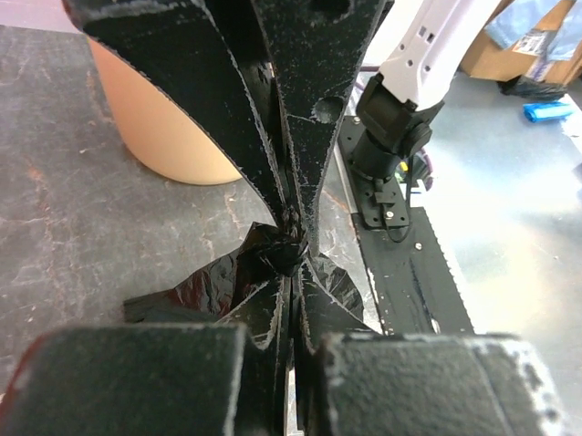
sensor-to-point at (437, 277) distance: 44.1 centimetres.
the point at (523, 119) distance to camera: 67.1 centimetres.
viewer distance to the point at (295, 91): 8.0 centimetres.
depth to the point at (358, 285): 41.5 centimetres.
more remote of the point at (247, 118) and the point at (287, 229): The point at (287, 229).
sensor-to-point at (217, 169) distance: 40.7 centimetres.
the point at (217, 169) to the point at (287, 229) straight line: 29.5 centimetres.
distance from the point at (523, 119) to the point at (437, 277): 43.7 centimetres.
